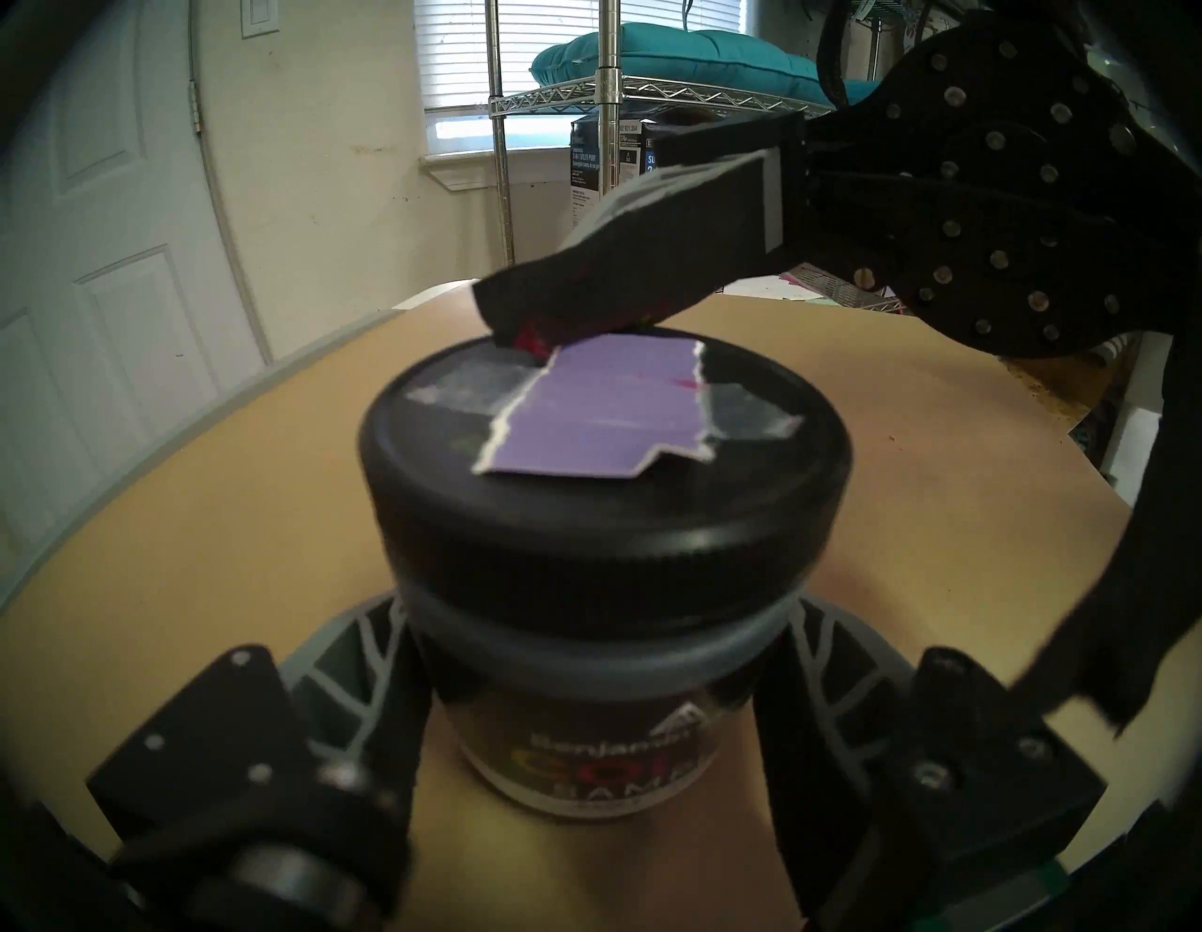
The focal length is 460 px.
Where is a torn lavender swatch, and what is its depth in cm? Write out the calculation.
Location: (611, 402)
Edges: (505, 405), (706, 405)
Size in pixels = 706 - 505 = 201 px
Real size ~ 3.0 cm
Depth = focal length * real size / size in pixels = 460 * 3.0 / 201 = 6.9 cm
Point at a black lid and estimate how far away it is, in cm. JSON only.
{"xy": [690, 545], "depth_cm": 4.9}
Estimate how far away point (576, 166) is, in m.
0.74
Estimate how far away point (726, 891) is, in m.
0.08
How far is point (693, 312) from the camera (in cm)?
35.2
